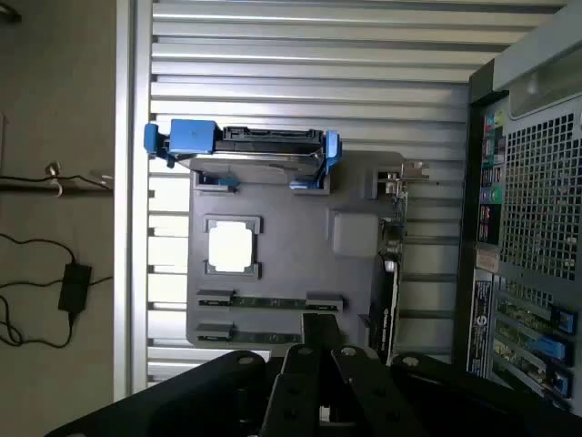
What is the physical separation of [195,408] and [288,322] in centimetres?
28.8

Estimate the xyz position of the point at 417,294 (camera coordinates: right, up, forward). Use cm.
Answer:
(13.5, -7.6, 37.7)

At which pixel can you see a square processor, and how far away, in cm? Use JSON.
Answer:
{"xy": [229, 248], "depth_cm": 35.4}

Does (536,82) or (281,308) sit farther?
(281,308)

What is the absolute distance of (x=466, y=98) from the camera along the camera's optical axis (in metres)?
0.366

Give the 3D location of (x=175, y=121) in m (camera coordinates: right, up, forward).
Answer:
(-0.068, 0.060, 0.212)

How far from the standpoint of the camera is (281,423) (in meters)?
0.071

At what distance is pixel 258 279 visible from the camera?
1.206 feet

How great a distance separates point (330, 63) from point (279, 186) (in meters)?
0.138

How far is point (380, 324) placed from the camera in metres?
0.296

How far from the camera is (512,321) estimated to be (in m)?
0.316

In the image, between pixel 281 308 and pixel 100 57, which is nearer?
pixel 281 308

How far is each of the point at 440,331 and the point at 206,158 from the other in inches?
11.97

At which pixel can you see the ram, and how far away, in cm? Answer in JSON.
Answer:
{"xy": [270, 301], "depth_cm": 36.7}

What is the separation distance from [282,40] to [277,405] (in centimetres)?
37.0

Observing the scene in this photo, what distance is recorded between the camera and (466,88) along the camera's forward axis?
0.366m

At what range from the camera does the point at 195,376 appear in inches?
3.67

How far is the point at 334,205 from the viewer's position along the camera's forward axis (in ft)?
1.190

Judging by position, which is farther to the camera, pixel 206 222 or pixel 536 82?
pixel 206 222

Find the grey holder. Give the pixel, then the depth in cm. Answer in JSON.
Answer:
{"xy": [300, 205], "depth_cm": 36.4}
